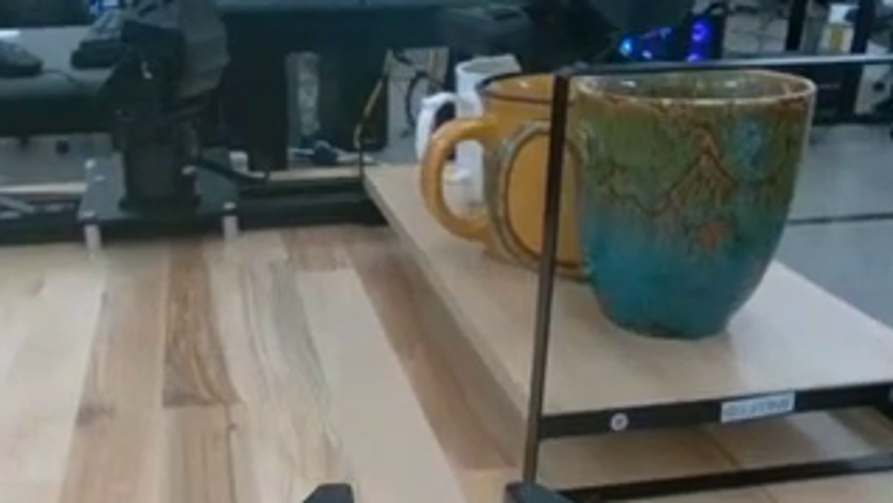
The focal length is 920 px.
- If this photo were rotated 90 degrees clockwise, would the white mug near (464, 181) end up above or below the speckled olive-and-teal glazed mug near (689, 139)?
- Above.
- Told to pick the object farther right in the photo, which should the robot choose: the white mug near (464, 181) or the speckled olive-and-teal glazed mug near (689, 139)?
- The speckled olive-and-teal glazed mug.
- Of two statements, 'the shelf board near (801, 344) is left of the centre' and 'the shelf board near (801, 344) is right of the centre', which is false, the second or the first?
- The first.
